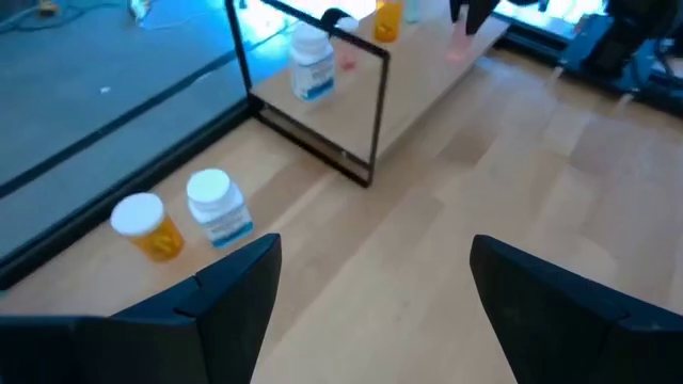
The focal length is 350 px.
[INFO] claw tip to the orange bottle at pixel column 144, row 226 distance (centimeters): 27.5
[INFO] TCP approach distance the white bottle at pixel column 219, row 208 (centimeters): 19.9
[INFO] left or right from the fingertips to the white bottle at pixel column 219, row 208: left
